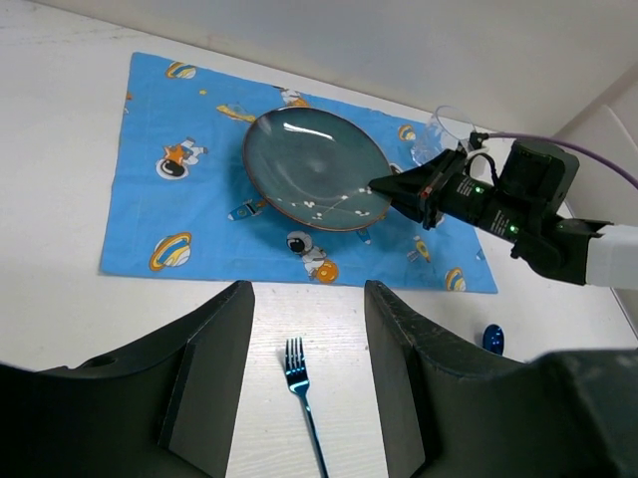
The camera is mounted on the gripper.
1. What's the camera depth reading for the plate at column 313, row 167?
55.3 centimeters
2. Of the surface at column 227, row 54 and the fork at column 300, row 383, which one is farther from the camera?
the surface at column 227, row 54
3. How far into the scene is the surface at column 108, row 14, counting from the camera?
56.3 centimeters
4. Not the pixel distance, the real one: how far is the fork at column 300, row 383 from the surface at column 410, row 436?
35.3 centimeters
5. I'd like the distance from the camera to the surface at column 213, row 338.
9.7 centimeters
